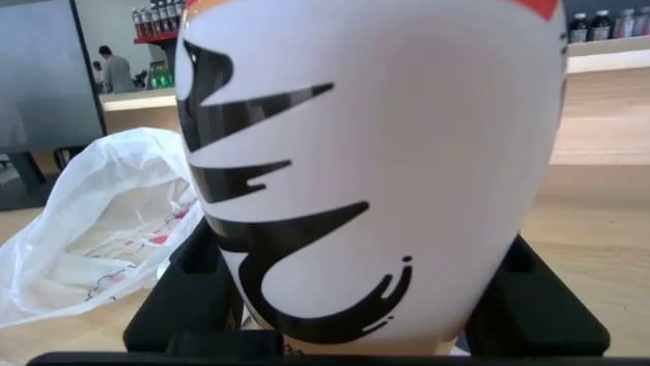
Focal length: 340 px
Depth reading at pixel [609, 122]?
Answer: 49.5 cm
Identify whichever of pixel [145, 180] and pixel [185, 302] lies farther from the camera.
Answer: pixel [145, 180]
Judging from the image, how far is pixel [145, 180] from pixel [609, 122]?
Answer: 75.9 cm
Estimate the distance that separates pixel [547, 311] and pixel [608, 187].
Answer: 52.6 cm
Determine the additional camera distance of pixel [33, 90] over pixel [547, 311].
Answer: 66.8 cm
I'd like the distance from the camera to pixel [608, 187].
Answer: 47.2 cm
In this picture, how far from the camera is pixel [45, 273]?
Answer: 43.7 cm
